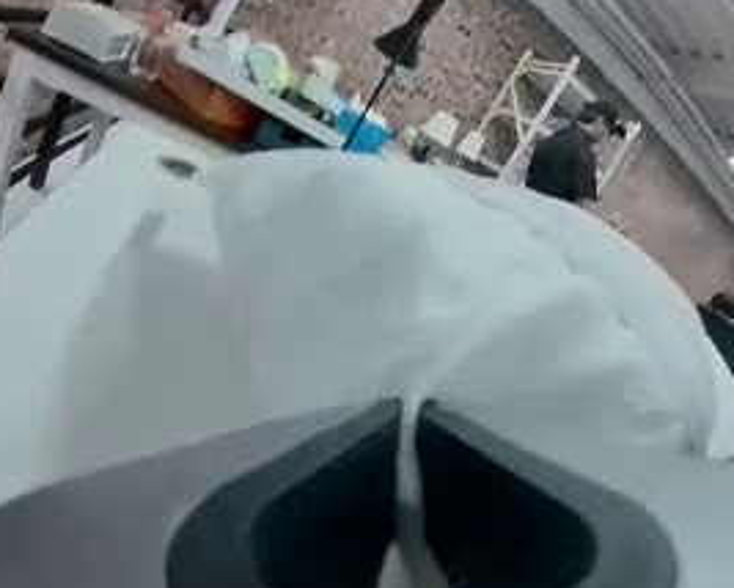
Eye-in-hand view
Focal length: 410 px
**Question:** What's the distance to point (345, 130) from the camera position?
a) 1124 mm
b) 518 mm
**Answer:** a)

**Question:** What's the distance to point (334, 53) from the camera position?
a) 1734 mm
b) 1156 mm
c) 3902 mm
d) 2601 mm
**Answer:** d)

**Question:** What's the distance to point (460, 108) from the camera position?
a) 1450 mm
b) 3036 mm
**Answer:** b)

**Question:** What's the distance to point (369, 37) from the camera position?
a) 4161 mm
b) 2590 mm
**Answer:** b)

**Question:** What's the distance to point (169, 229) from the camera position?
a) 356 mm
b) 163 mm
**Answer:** a)

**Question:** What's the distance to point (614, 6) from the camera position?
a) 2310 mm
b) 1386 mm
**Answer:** a)

